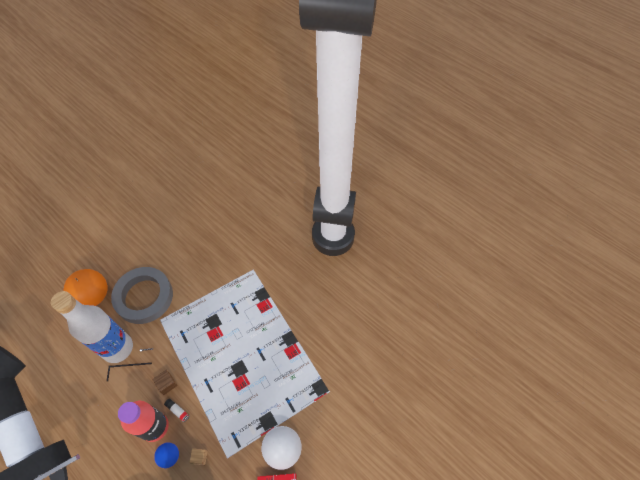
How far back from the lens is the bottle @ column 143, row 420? 0.746 metres
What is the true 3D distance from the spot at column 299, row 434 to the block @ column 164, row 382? 0.259 metres
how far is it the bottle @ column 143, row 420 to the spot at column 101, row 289 0.299 metres
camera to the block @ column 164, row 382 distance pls 0.855 metres
